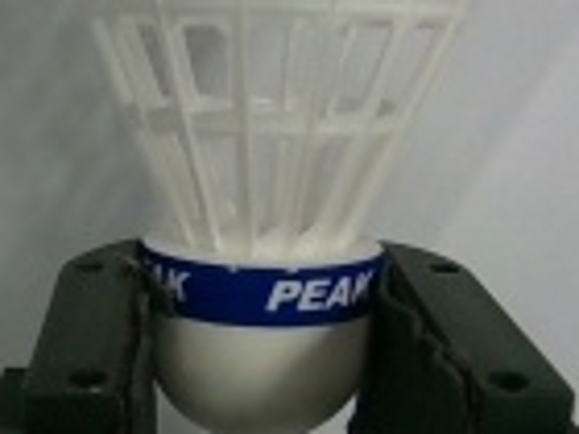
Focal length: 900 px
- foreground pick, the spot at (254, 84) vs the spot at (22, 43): The spot at (254, 84)
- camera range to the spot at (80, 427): 65 millimetres
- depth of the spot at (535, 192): 157 millimetres
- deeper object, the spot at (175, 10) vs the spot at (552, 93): The spot at (552, 93)
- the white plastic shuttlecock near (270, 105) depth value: 74 millimetres
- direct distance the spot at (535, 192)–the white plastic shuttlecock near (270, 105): 93 millimetres
